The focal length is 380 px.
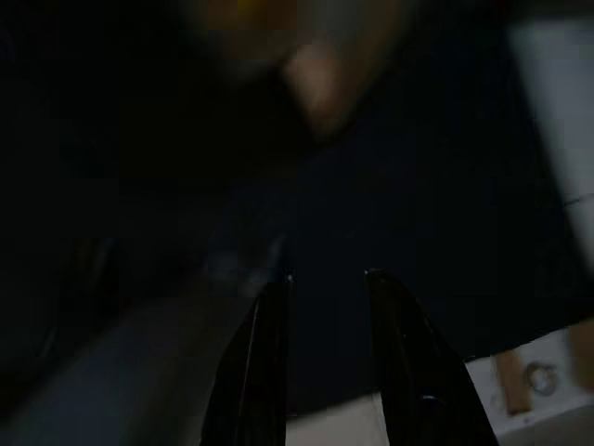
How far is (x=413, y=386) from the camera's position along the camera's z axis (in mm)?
68

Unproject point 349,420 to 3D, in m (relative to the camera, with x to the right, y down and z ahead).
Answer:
(0.090, 0.349, 0.643)

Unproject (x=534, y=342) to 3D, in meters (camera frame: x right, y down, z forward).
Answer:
(0.426, 0.225, 0.672)

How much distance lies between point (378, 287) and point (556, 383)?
2.529 feet

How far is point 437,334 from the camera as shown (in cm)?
8.0

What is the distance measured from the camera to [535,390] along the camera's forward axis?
66.6 centimetres

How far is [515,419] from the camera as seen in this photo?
0.662 m

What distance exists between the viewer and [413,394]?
67mm

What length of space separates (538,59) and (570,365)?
23.84 inches

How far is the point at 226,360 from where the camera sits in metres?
0.074

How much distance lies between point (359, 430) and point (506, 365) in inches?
11.24

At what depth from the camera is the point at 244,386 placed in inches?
2.71

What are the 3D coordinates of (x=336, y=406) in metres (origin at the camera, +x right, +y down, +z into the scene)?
(0.066, 0.320, 0.634)

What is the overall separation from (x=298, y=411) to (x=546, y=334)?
1.520 feet

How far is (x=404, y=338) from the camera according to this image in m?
0.077

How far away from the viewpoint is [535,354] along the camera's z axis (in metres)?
0.670
